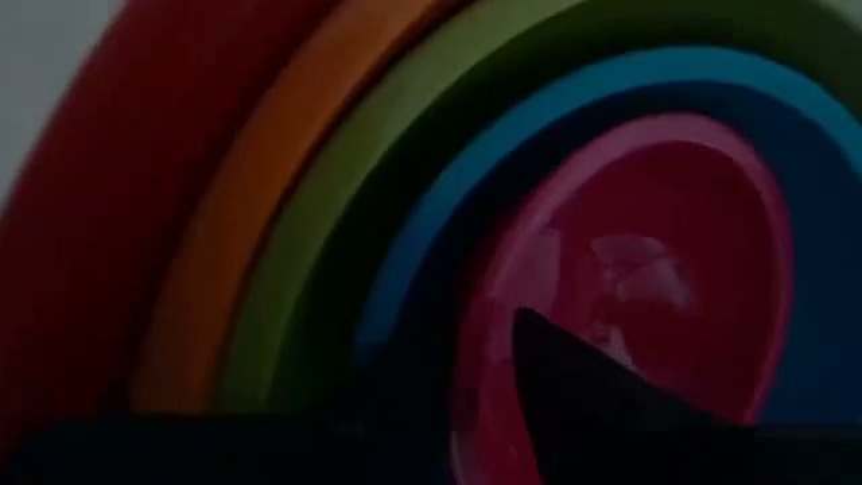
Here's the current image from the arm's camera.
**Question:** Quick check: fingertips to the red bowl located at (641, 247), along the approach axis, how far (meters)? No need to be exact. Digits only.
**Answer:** 0.03

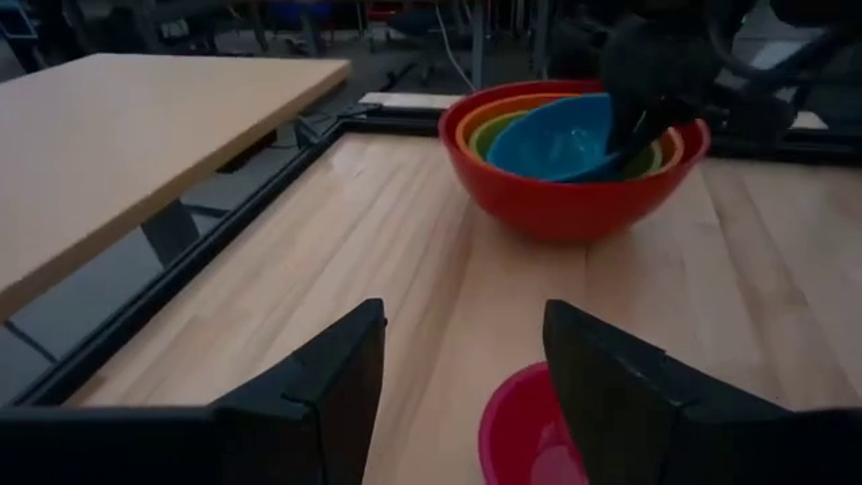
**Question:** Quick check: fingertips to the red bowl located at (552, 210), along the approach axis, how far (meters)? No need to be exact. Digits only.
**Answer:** 0.27

